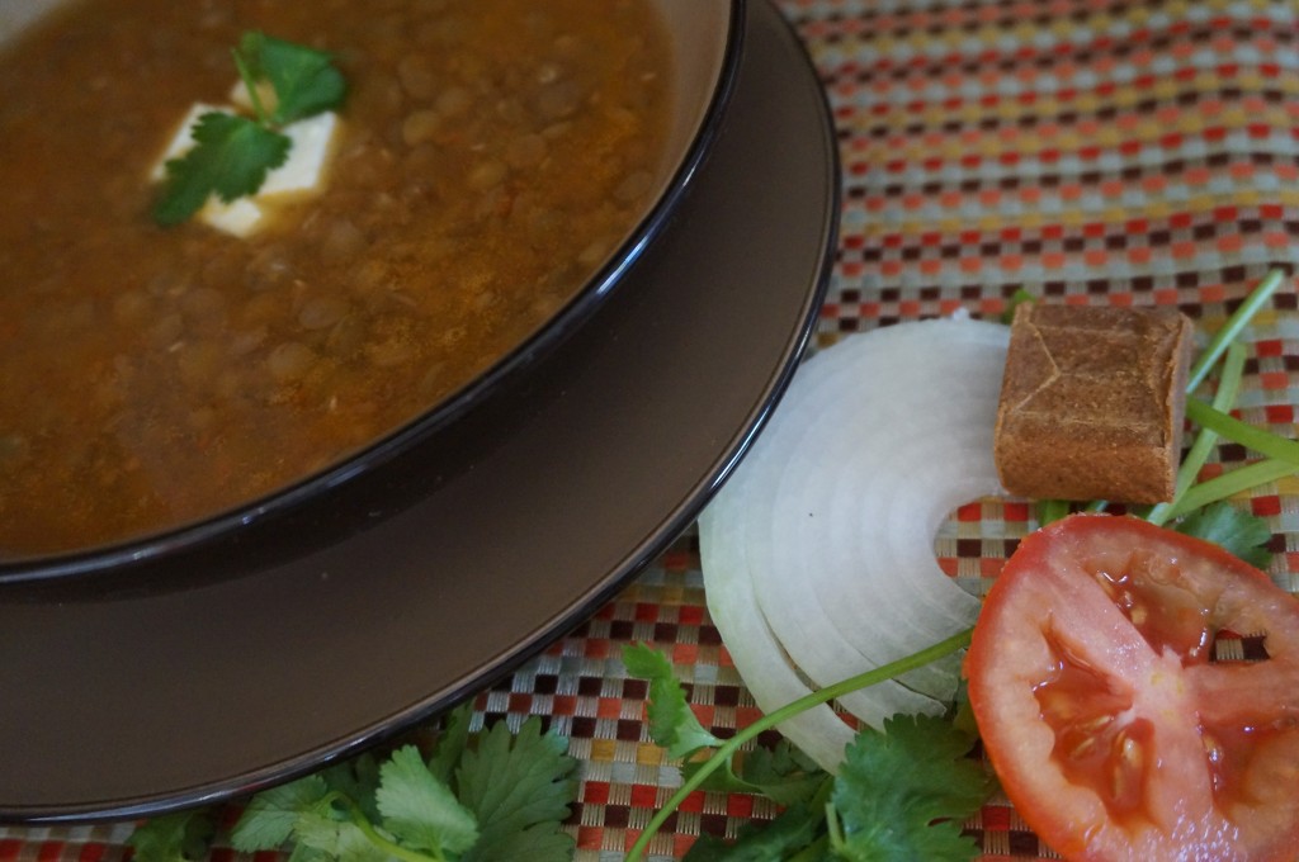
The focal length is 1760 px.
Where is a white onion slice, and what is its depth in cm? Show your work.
Location: (855, 522)
Endpoints: (780, 729), (929, 323)
Span in pixels = √((929 - 780)² + (729 - 323)²) = 432 px
Actual span ≈ 6.4 cm
Depth = focal length × actual span / span in pixels = 1760 × 6.4 / 432 = 26.1 cm
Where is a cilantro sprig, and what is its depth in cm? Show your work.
Location: (250, 138)
Endpoints: (161, 223), (317, 52)
Span in pixels = √((317 - 161)² + (223 - 52)²) = 231 px
Actual span ≈ 3.8 cm
Depth = focal length × actual span / span in pixels = 1760 × 3.8 / 231 = 29.0 cm
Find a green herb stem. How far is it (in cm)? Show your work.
Location: (1204, 434)
Endpoints: (1160, 526), (1243, 346)
Span in pixels = √((1243 - 1160)² + (526 - 346)²) = 198 px
Actual span ≈ 2.9 cm
Depth = focal length × actual span / span in pixels = 1760 × 2.9 / 198 = 25.8 cm
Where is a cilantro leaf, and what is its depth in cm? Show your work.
Location: (220, 165)
Endpoints: (154, 211), (270, 129)
Span in pixels = √((270 - 154)² + (211 - 129)²) = 142 px
Actual span ≈ 2.3 cm
Depth = focal length × actual span / span in pixels = 1760 × 2.3 / 142 = 28.5 cm
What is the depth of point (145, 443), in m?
0.25
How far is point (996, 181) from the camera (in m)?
0.31
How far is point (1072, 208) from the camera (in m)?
0.30
